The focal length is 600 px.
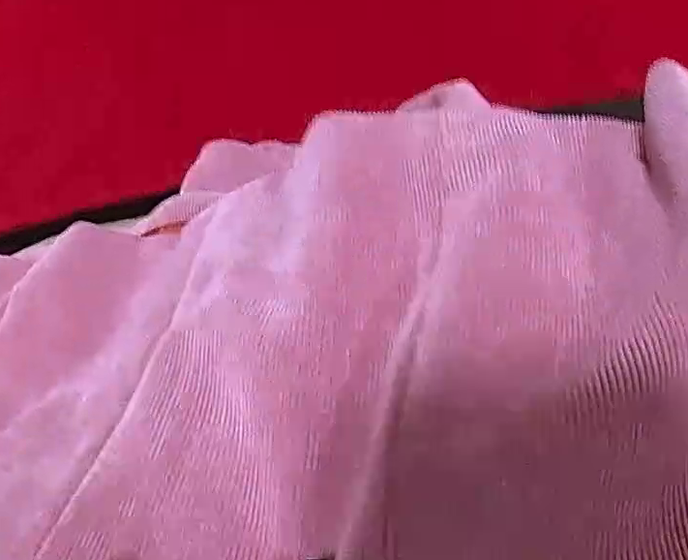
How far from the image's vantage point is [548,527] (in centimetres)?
10.9

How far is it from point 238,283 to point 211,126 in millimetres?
157

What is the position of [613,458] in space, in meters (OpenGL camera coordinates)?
(0.060, -0.034, -0.115)

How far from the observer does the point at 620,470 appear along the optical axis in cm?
11.3

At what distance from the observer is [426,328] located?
148 millimetres

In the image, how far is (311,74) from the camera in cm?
28.1

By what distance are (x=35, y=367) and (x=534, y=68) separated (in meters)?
0.24

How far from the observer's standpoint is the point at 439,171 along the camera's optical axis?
0.603 feet

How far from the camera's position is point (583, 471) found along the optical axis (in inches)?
4.54

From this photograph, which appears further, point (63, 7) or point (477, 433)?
point (63, 7)

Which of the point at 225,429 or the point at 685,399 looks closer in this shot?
the point at 685,399

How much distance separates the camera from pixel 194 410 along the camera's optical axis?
142mm

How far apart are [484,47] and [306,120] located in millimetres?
94

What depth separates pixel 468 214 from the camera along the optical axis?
170 mm

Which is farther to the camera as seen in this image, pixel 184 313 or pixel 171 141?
pixel 171 141

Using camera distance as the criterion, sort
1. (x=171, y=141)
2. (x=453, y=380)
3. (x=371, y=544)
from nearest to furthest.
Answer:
(x=371, y=544)
(x=453, y=380)
(x=171, y=141)

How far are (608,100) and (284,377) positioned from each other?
0.649 ft

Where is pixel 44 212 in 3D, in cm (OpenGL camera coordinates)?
(-18.2, 4.9, -33.8)

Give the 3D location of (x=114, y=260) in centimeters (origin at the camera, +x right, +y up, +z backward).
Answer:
(-8.1, 0.9, -20.3)

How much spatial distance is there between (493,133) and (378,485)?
12.0 centimetres

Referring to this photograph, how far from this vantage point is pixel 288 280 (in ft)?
0.55

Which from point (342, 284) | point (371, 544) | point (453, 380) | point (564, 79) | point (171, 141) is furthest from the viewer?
point (171, 141)

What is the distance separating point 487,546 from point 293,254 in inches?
3.88
